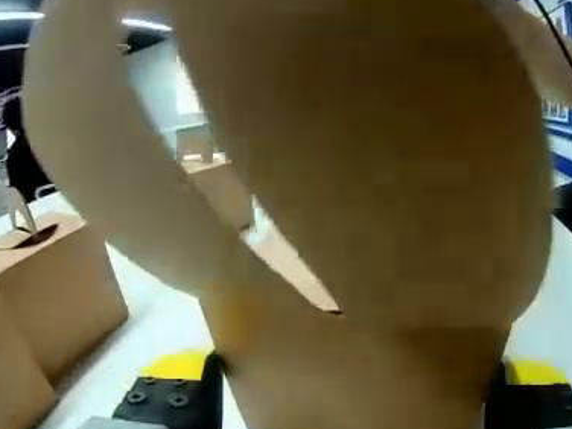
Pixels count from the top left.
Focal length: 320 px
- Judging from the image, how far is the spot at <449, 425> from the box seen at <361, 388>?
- The segment joining the spot at <449, 425> and the box seen at <361, 388> has a length of 1.6 inches.
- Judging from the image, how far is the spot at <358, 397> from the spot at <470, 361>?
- The segment joining the spot at <358, 397> and the spot at <470, 361> has a length of 1.5 inches.
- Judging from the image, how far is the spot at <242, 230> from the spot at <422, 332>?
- The segment joining the spot at <242, 230> and the spot at <422, 332> has a length of 12.5 inches.
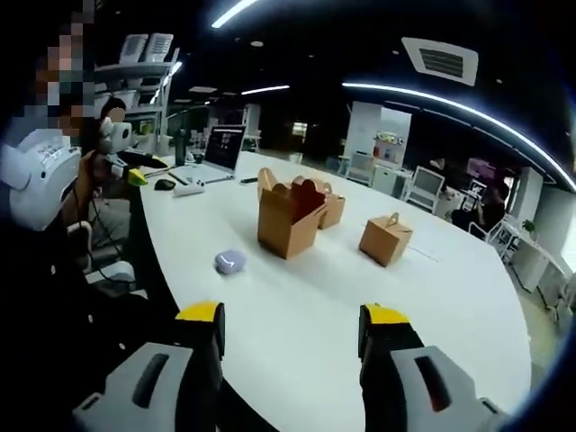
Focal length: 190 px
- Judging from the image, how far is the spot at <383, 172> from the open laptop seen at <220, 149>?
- The segment joining the spot at <383, 172> and the open laptop seen at <220, 149> has a length of 110.5 inches.
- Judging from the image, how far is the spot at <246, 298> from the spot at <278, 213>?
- The segment joining the spot at <246, 298> and the spot at <278, 213> has a length of 6.6 inches.
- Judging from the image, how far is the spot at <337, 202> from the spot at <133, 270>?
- The segment joining the spot at <337, 202> and the spot at <133, 270> has a length of 27.0 inches.
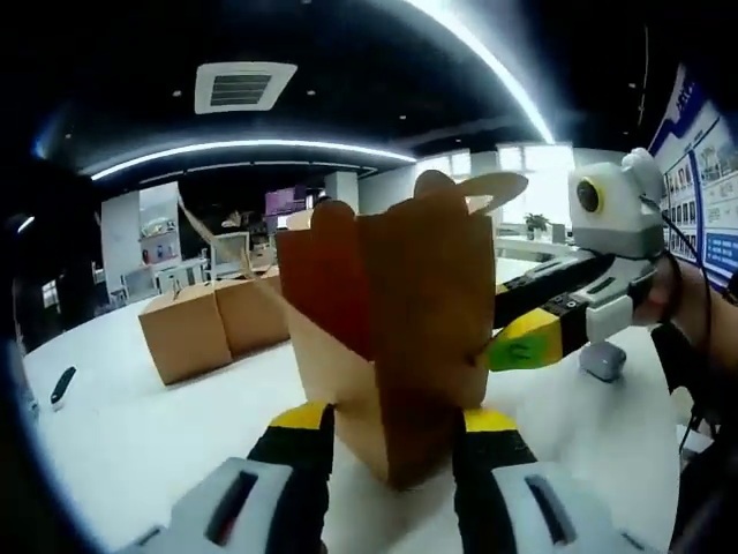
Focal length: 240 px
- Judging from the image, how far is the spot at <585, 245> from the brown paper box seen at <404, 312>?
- The segment joining the spot at <585, 245> and the brown paper box seen at <404, 312> has a length of 6.6 inches.
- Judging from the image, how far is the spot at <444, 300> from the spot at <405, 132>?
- The segment joining the spot at <444, 300> and the spot at <405, 132> has a length of 177.7 inches.
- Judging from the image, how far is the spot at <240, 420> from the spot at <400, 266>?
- The segment joining the spot at <240, 420> and the spot at <400, 266> has a length of 6.8 inches.
